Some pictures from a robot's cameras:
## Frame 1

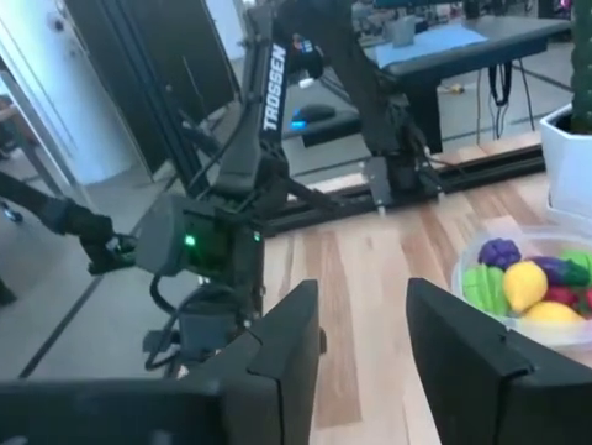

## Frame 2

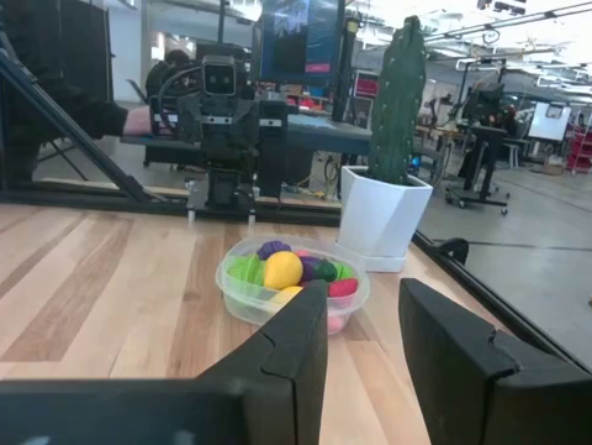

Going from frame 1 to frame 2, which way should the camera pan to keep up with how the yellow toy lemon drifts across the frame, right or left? left
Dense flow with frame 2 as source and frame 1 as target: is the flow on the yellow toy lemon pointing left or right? right
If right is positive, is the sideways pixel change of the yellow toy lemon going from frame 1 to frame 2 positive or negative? negative
